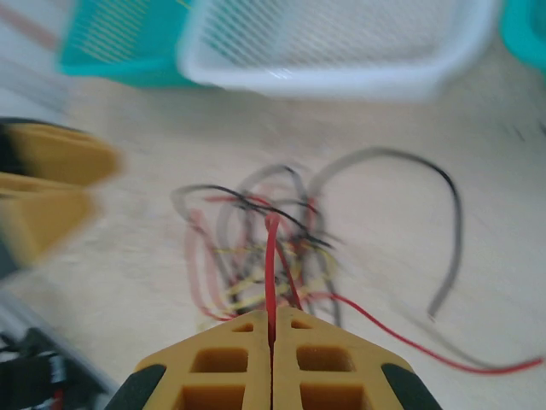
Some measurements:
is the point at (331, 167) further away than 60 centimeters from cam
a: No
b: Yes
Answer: a: No
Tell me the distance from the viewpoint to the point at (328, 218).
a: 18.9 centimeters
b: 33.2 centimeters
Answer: b: 33.2 centimeters
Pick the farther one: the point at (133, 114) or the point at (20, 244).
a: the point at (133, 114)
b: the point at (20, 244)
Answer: a: the point at (133, 114)
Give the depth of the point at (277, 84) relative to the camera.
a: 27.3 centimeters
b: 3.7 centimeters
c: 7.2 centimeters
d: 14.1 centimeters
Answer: a: 27.3 centimeters
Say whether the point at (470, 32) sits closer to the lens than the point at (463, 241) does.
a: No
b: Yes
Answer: b: Yes
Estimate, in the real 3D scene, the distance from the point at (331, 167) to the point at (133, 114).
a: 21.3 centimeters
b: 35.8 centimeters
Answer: b: 35.8 centimeters
